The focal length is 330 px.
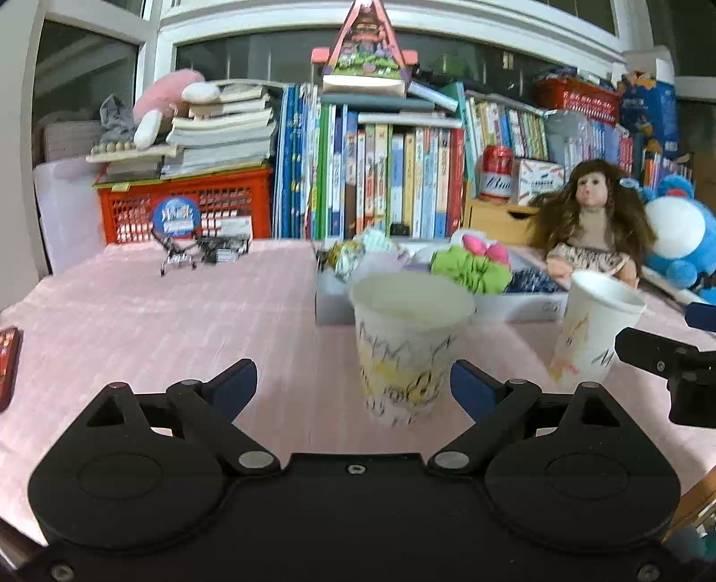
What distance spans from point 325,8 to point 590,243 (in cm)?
77.3

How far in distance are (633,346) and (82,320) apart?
0.507 metres

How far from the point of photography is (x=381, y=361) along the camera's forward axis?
7.41 inches

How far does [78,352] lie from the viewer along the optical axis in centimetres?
24.7

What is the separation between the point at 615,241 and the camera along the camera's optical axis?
1.456ft

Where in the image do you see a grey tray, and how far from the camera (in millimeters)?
(334, 309), 322 millimeters

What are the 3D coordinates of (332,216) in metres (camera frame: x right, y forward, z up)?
(-0.045, 0.629, 0.126)

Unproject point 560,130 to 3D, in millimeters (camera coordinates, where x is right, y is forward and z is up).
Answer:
(443, 571, 327)

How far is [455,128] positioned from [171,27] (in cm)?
77.9

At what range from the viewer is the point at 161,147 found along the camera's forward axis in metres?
0.468

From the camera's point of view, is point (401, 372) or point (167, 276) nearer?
point (401, 372)

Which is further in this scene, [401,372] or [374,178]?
[374,178]

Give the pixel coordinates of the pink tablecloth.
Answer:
(157,323)

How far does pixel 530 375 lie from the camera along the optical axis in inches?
10.04

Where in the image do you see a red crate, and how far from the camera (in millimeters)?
(258, 200), 557 millimeters

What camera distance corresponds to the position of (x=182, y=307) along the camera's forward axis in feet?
1.150

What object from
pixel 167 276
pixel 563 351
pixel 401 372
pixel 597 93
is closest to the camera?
pixel 401 372

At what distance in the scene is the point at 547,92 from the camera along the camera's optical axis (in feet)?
2.041

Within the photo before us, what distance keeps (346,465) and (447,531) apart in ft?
0.082

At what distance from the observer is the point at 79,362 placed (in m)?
0.234
